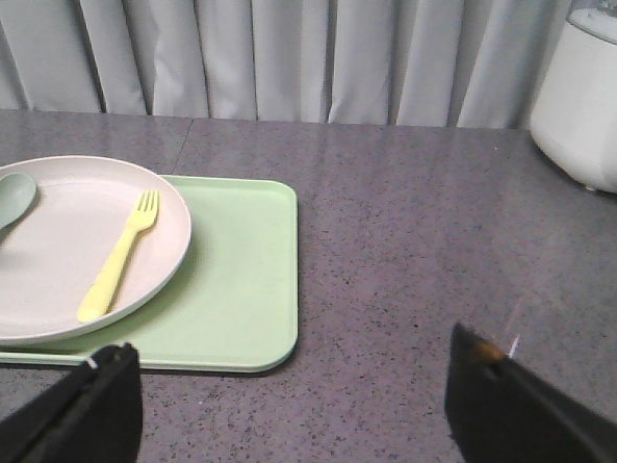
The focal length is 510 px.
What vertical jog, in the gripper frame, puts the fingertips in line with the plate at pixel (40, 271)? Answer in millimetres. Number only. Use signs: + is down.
111
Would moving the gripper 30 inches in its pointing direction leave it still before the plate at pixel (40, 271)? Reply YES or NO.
NO
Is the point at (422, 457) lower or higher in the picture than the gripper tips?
lower
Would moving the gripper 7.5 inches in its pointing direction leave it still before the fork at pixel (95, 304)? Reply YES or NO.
YES
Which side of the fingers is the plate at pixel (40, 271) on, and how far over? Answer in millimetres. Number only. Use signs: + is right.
-212
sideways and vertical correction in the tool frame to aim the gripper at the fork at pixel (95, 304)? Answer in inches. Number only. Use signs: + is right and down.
-6.0, 4.8
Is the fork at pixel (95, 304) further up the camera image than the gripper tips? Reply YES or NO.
YES
